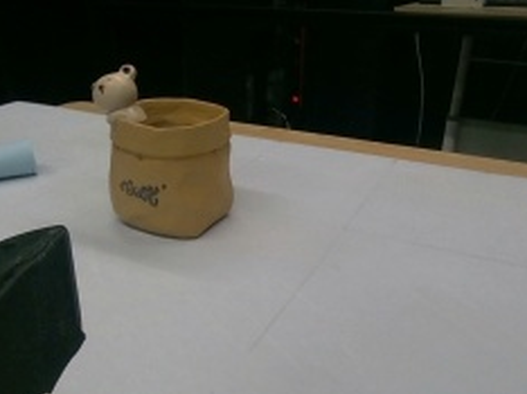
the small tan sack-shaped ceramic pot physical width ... 7.6cm
